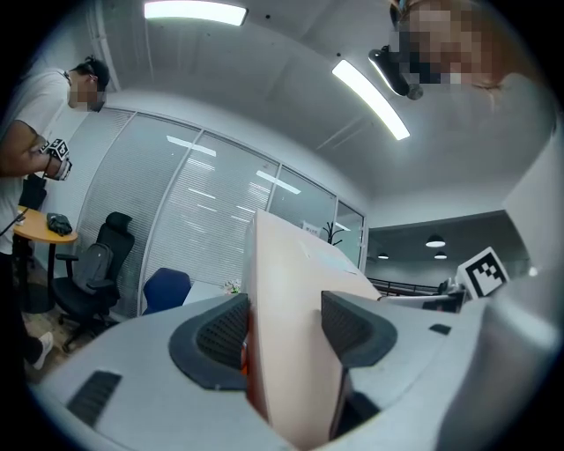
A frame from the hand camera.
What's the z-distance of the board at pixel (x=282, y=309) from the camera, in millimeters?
~88 mm.
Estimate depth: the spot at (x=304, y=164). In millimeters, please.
~1863 mm.
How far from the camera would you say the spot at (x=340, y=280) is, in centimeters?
~13.7 cm.
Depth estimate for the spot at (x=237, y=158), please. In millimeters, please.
~1425 mm.
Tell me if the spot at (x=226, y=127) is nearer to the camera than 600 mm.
No.
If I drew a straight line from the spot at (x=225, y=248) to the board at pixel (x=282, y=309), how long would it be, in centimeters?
~132.9 cm.
